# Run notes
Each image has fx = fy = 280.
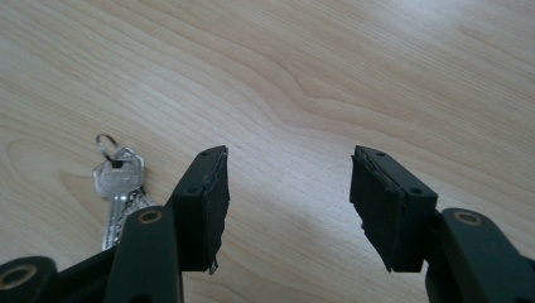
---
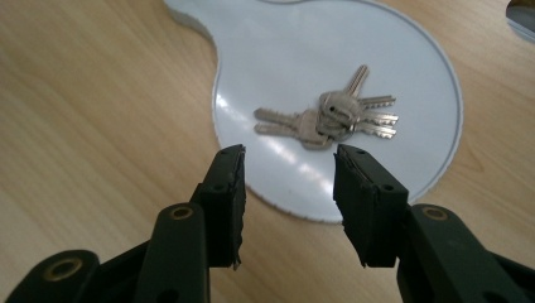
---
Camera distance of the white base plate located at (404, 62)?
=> Approx. 19.4 cm.
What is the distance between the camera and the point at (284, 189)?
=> Approx. 17.3 cm.
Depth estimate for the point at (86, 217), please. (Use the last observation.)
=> Approx. 19.1 cm.
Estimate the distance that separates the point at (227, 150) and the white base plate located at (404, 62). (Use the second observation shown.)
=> Approx. 15.8 cm.
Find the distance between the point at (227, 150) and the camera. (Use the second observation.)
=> Approx. 10.2 cm.
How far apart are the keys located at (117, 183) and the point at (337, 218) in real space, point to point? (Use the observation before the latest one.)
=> Approx. 12.6 cm.
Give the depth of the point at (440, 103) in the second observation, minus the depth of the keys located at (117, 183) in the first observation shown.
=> 3.1 cm.
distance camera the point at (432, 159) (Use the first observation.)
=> Approx. 16.8 cm.
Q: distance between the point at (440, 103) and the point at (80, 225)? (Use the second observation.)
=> Approx. 26.1 cm.
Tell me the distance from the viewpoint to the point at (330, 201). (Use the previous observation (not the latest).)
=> Approx. 16.0 cm.
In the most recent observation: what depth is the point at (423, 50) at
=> Approx. 19.5 cm.
